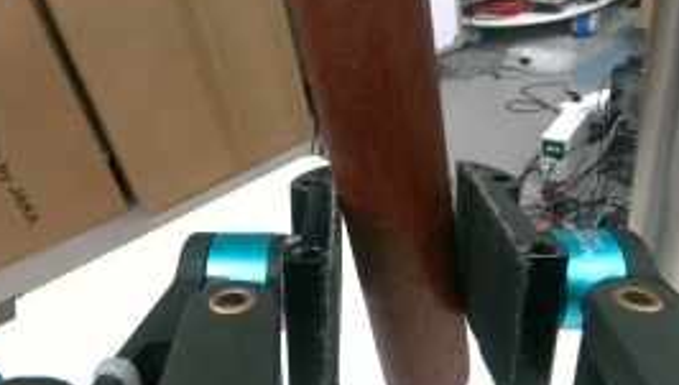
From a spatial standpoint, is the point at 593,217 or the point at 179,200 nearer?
the point at 593,217

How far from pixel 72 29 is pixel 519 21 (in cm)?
195.7

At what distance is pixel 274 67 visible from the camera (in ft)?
6.914

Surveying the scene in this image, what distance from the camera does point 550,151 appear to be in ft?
5.517

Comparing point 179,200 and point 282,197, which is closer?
point 282,197

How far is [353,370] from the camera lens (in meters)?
0.464

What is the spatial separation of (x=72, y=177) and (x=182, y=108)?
44.4cm

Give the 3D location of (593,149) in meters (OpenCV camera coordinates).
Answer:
(0.824, -0.141, 1.791)

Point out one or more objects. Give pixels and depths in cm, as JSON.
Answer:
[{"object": "handle", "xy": [376, 77], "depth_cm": 8.5}]

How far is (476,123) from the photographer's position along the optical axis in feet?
7.129

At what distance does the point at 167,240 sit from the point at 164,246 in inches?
0.46

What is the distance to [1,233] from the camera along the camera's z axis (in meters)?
1.845

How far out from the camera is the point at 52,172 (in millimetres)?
1871

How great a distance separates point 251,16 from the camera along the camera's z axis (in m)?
1.983

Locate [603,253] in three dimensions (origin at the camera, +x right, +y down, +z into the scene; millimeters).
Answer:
(38, 9, 80)

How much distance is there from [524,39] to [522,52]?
17.5 centimetres

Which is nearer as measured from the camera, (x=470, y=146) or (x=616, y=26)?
(x=470, y=146)

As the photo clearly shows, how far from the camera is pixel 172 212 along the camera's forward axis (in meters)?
2.039
